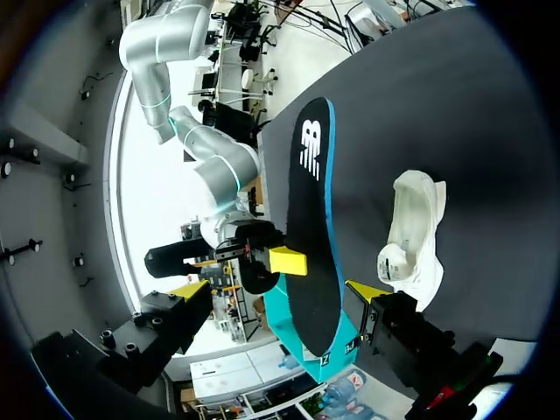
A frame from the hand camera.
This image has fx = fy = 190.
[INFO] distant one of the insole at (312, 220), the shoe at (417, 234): the shoe
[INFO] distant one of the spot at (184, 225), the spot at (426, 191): the spot at (184, 225)
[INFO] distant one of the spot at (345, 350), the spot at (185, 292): the spot at (345, 350)
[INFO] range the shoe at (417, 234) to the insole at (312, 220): 8 in
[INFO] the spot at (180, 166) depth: 109 in
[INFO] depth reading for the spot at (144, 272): 100 in
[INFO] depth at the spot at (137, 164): 96 in
